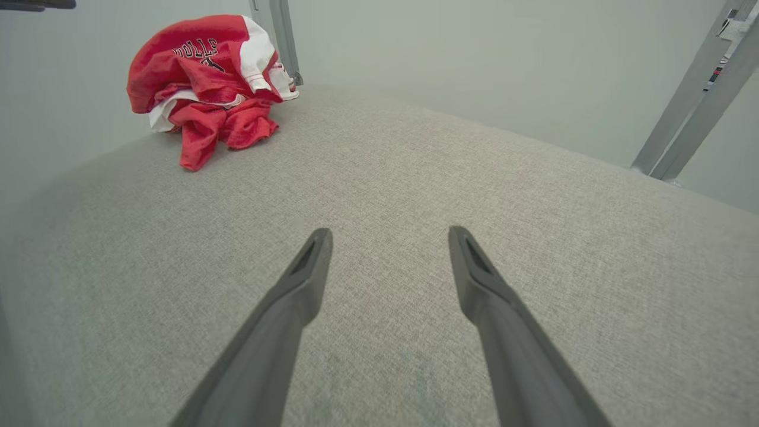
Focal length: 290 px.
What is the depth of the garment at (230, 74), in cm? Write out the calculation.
Actual size ≈ 16.7 cm
Edges: (149, 117), (277, 51)
Apparent size = sqrt((277 - 149)^2 + (117 - 51)^2) = 144 px
Depth = focal length * actual size / apparent size = 290 * 16.7 / 144 = 33.6 cm
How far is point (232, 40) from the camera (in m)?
0.346
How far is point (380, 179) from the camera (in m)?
0.272
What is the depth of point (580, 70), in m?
0.517
